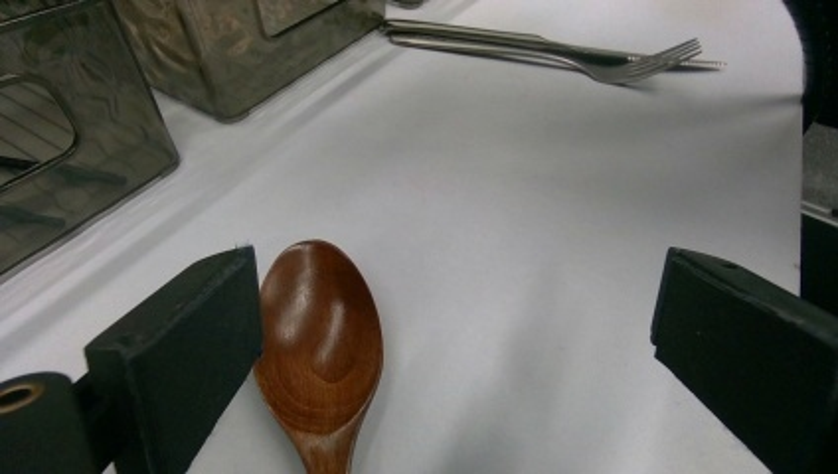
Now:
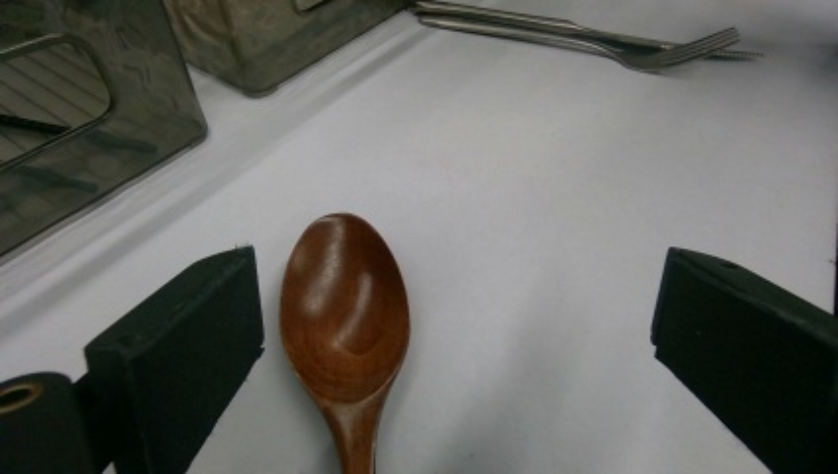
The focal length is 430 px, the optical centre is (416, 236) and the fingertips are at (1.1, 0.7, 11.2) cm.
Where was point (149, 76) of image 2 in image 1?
[116, 106]
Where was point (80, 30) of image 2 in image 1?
[39, 67]
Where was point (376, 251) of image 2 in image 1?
[348, 277]
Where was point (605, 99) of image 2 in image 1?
[575, 113]
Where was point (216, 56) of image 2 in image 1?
[186, 84]
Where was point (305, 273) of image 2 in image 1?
[277, 302]
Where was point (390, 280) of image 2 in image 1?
[362, 306]
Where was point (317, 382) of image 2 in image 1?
[290, 413]
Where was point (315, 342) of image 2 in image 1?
[288, 372]
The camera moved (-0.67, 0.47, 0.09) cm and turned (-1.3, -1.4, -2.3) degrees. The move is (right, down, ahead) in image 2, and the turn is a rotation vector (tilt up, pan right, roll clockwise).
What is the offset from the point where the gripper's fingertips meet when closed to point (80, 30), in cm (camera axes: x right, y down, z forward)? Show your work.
In image 1: (39, 67)
Lens distortion: small
With the camera's turn undone = (39, 67) rotated by (1.3, 1.4, 2.3) degrees = (61, 45)
Disparity in x = 61 − 80 = -19 px
Pixels from centre = 61 − 416 = -355 px
Depth = (focal length × move right − pixels from centre × move ahead) / disparity = (430 × (-0.67) − (-355) × 0.09) / (-19) = (-288.1 − (-31.95)) / (-19) = -256.15 / (-19) = 13.5 cm
Right of the camera ≈ -10.7 cm
Down from the camera ≈ -6.5 cm
From the fingertips = (right, down, depth) − fingertips = (-10.7, -6.5, 13.5) − (1.1, 0.7, 11.2) = (-11.8, -7.2, 2.3) cm
Between the fingers? no
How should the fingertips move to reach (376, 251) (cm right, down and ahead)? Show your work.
In image 1: (348, 277)
Lens distortion: small
With the camera's turn undone = (348, 277) rotated by (1.3, 1.4, 2.3) degrees = (357, 265)
Disparity in x = 357 − 376 = -19 px
Pixels from centre = 357 − 416 = -59 px
Depth = (focal length × move right − pixels from centre × move ahead) / disparity = (430 × (-0.67) − (-59) × 0.09) / (-19) = (-288.1 − (-5.31)) / (-19) = -282.79 / (-19) = 14.9 cm
Right of the camera = (x − centre x) × depth / focal length = (376 − 416) × 14.9 / 430 = -1.4 cm
Down from the camera = (y − centre y) × depth / focal length = (251 − 236) × 14.9 / 430 = 0.5 cm
From the fingertips = (right, down, depth) − fingertips = (-1.4, 0.5, 14.9) − (1.1, 0.7, 11.2) = (-2.5, -0.2, 3.7) cm
Between the fingers? no
